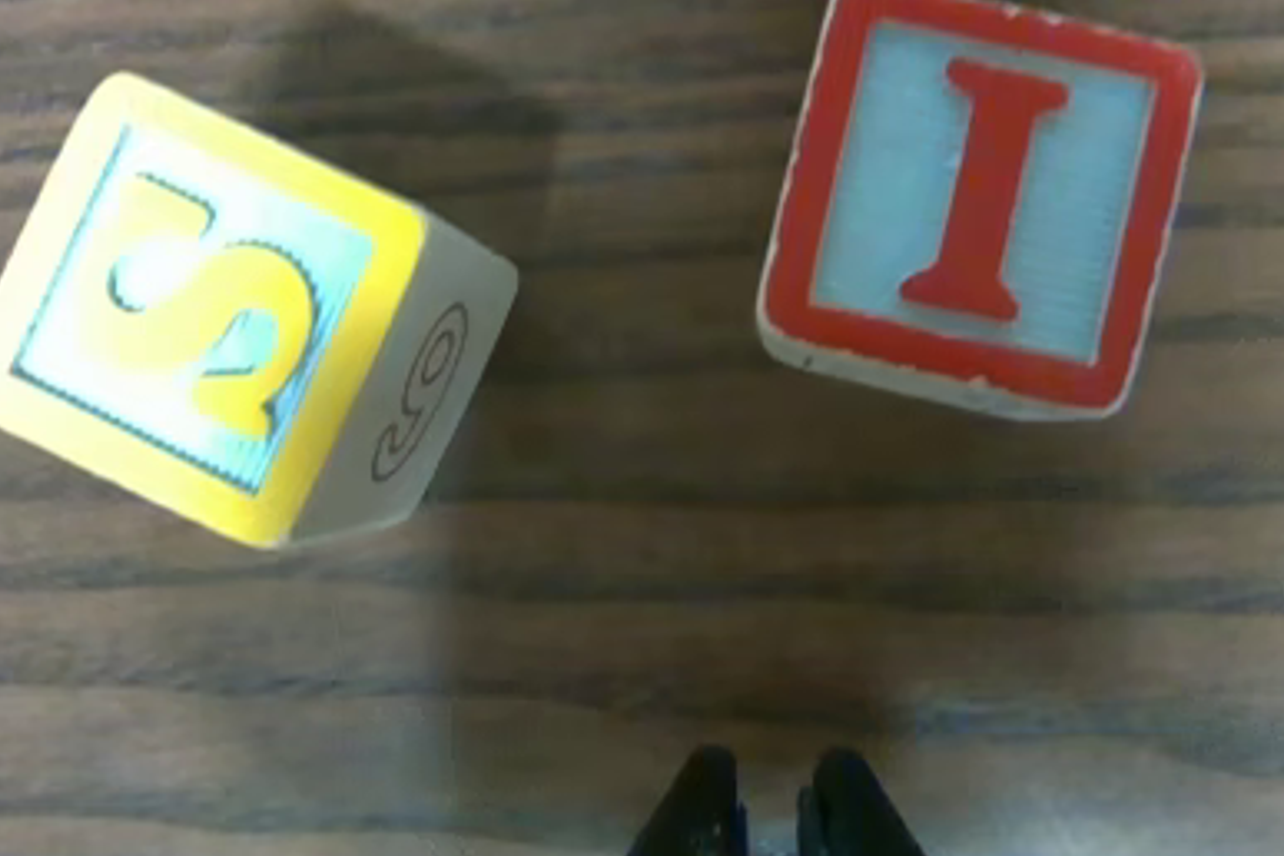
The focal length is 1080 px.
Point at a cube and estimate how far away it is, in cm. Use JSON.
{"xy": [243, 316], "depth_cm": 8.3}
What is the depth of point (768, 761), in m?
0.113
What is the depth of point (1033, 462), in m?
0.113
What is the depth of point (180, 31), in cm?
11.4
